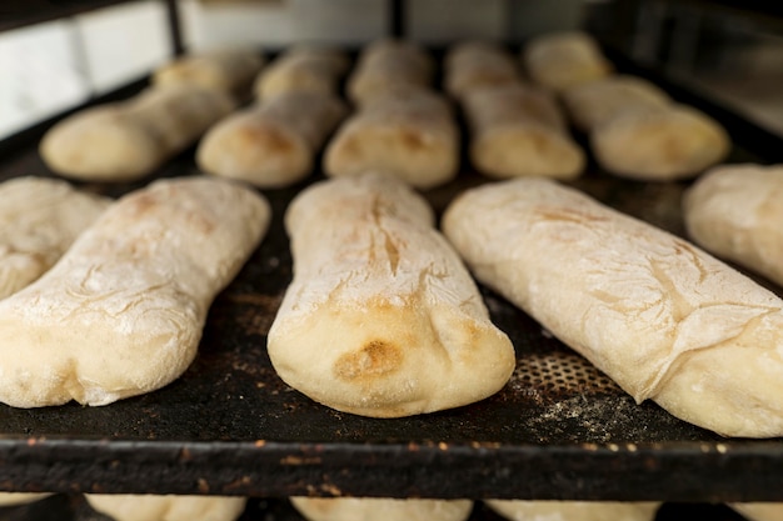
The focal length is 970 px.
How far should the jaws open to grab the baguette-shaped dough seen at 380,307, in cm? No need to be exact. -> Approximately 9 centimeters
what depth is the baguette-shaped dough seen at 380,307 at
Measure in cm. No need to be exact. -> Approximately 42 centimeters
